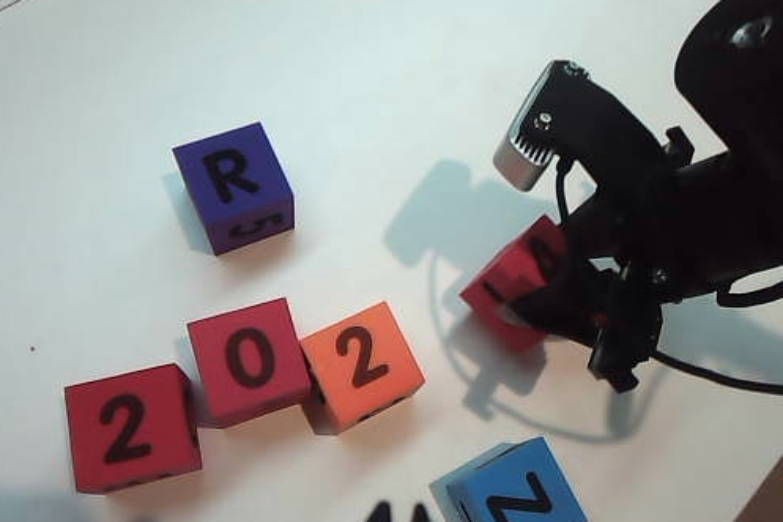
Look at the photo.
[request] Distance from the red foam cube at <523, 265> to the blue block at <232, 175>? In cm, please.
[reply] around 16.9 centimeters
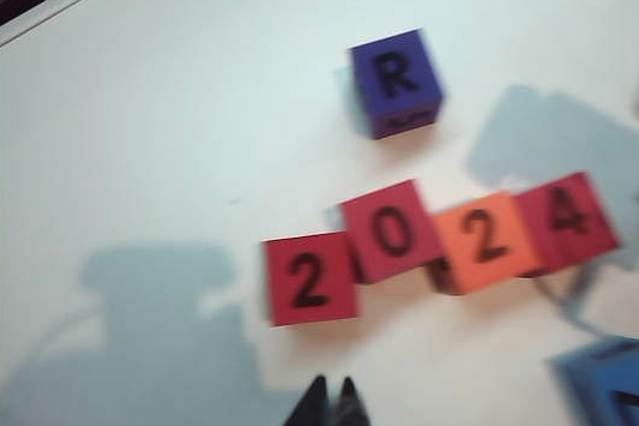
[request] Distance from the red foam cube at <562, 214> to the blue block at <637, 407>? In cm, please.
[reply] around 11.4 centimeters
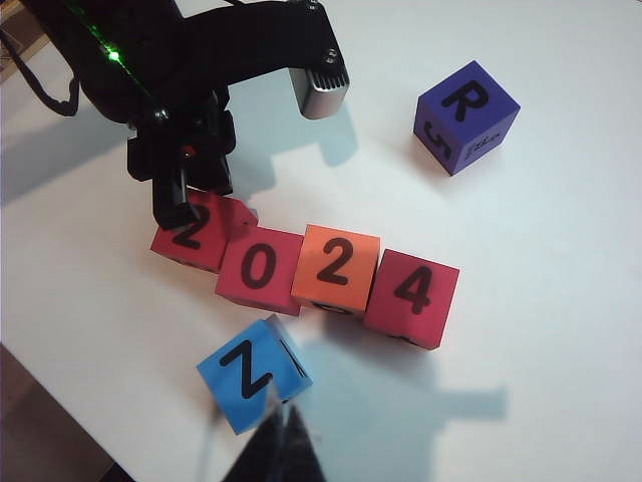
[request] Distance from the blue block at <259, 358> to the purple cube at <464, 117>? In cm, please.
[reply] around 21.6 centimeters
